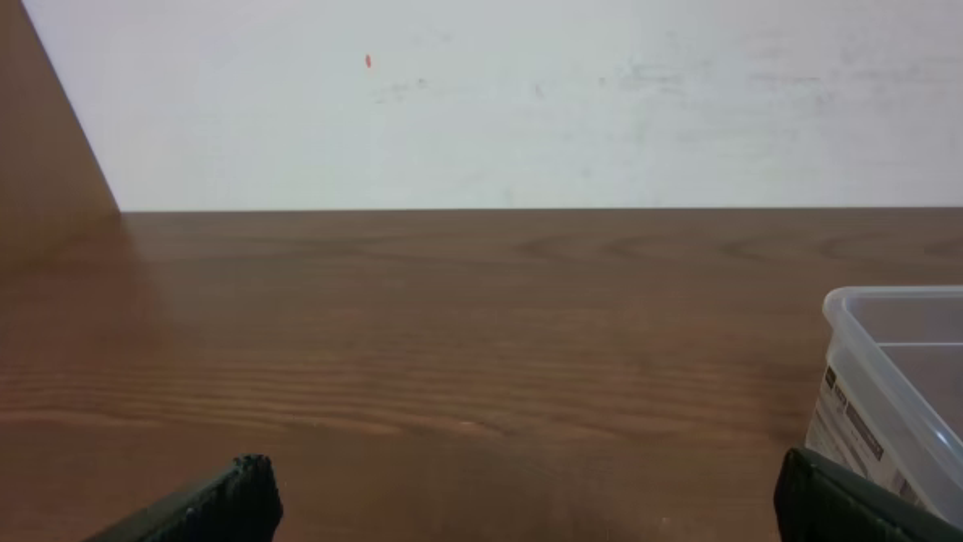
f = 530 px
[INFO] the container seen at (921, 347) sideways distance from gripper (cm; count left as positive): -22
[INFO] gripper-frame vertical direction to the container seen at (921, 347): down
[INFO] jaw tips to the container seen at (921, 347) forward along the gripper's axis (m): 0.17
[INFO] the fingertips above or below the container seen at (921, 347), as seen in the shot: below
